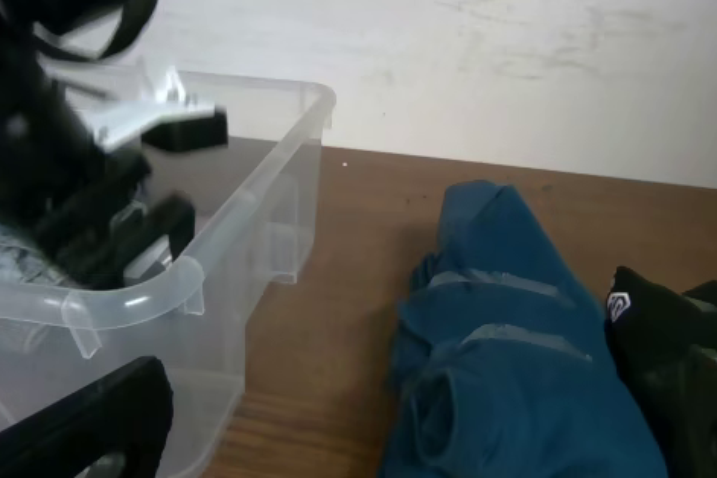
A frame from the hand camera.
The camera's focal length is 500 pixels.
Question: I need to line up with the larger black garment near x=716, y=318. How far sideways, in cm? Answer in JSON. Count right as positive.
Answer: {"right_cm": 19.2}

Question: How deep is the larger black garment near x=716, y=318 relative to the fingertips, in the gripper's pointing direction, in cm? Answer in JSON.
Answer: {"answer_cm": 17.6}

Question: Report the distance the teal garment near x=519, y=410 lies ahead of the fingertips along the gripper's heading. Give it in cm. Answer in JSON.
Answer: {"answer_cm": 7.5}

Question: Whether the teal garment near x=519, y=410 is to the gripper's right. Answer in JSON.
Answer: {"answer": true}

